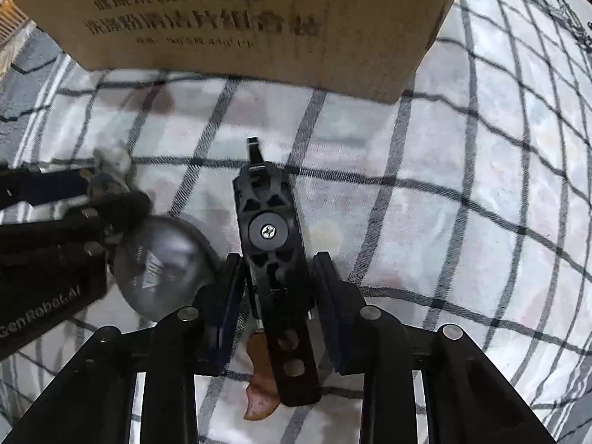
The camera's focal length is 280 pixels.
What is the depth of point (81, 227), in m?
0.08
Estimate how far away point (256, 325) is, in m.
0.13
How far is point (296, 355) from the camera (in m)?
0.09
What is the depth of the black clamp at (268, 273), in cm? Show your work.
Physical size ≈ 2.4 cm
Edges: (247, 277), (307, 266)
Size in pixels = √((307 − 247)² + (277 − 266)²) = 61 px
Depth = focal length × physical size / size in pixels = 280 × 2.4 / 61 = 11.0 cm
